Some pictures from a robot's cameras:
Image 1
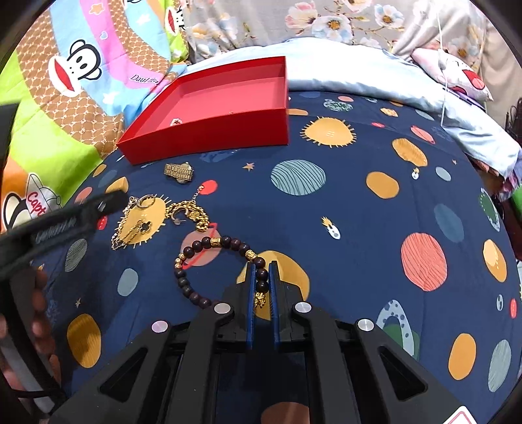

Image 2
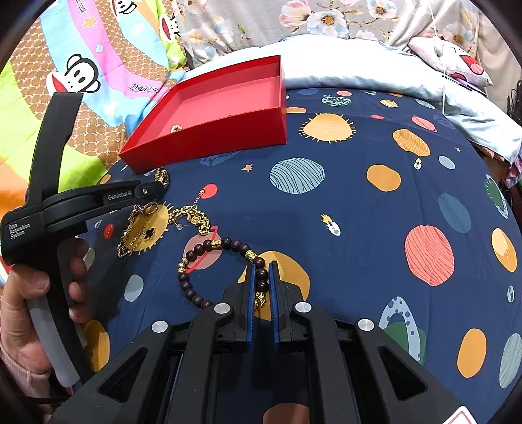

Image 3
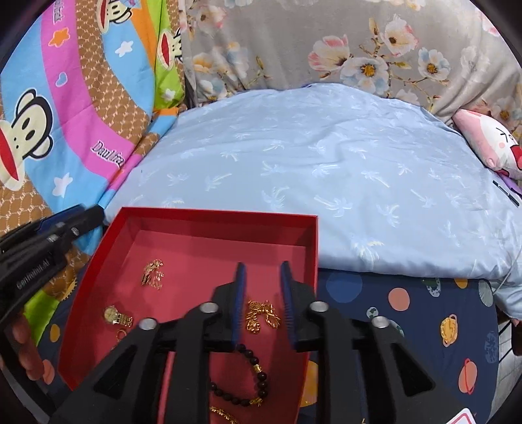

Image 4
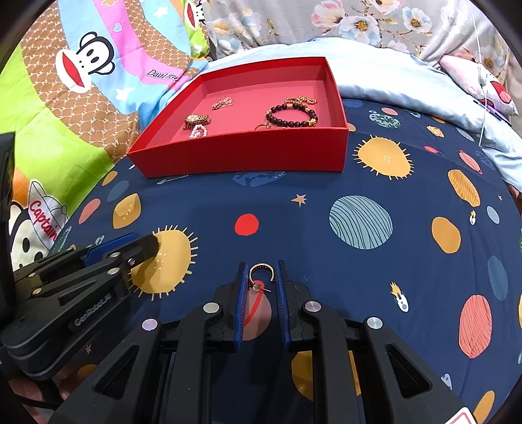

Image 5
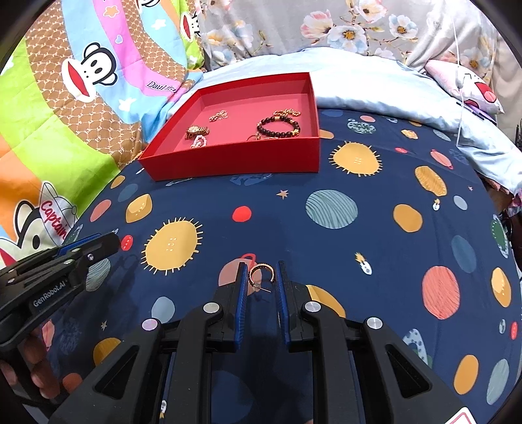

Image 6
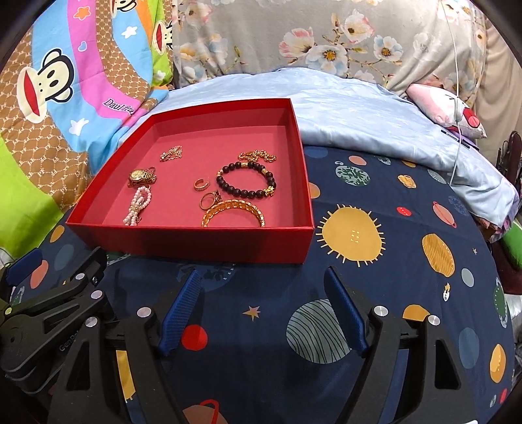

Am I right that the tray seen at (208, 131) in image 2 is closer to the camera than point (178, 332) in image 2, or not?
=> no
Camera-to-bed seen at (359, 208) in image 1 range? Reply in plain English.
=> From where the picture was taken, the bed seen at (359, 208) in image 1 is about 14.9 cm away.
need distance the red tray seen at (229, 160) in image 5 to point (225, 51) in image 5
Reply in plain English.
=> The real-world distance between the red tray seen at (229, 160) in image 5 and point (225, 51) in image 5 is approximately 114.8 cm.
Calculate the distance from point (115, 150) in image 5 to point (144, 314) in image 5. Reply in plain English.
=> The straight-line distance between point (115, 150) in image 5 and point (144, 314) in image 5 is 37.2 cm.
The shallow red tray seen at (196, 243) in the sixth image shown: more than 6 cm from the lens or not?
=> yes
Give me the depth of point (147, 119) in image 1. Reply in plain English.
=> From the lens, point (147, 119) in image 1 is about 28.0 cm away.
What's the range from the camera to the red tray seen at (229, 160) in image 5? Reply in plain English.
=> The red tray seen at (229, 160) in image 5 is at a depth of 22.2 cm.
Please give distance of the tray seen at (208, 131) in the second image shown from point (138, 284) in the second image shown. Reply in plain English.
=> distance from the tray seen at (208, 131) in the second image shown to point (138, 284) in the second image shown is roughly 17.0 cm
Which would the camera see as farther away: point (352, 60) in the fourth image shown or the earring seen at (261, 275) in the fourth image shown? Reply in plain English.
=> From the camera's viewpoint, the farther of point (352, 60) in the fourth image shown and the earring seen at (261, 275) in the fourth image shown is point (352, 60) in the fourth image shown.
